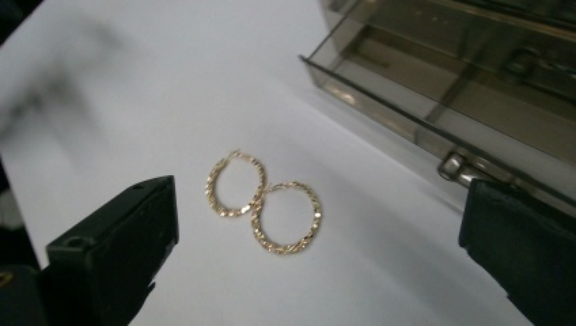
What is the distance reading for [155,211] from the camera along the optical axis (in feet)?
0.24

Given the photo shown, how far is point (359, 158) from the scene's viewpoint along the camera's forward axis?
170mm

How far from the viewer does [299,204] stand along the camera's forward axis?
174 millimetres

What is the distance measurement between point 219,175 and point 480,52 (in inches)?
6.33

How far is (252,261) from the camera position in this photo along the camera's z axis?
0.568ft

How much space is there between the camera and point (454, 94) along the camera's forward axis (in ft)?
0.53

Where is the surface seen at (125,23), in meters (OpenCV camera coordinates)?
(-0.182, -0.157, 0.330)

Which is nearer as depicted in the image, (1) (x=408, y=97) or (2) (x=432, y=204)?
(2) (x=432, y=204)

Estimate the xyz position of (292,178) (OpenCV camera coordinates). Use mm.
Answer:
(3, 10, 182)

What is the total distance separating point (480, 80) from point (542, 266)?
0.13 metres

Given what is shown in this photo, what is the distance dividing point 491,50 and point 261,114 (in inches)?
5.38

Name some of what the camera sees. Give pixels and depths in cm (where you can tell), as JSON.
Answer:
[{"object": "smoky clear plastic drawer box", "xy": [462, 75]}, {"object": "white bench", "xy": [136, 102], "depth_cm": 27.1}]

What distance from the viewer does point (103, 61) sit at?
1.047 ft

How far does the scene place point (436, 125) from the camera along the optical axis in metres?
0.16

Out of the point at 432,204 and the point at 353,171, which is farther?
the point at 353,171

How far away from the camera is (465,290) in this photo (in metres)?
0.13

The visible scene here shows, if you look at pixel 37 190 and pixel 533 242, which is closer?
pixel 533 242

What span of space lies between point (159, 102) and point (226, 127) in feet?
0.27
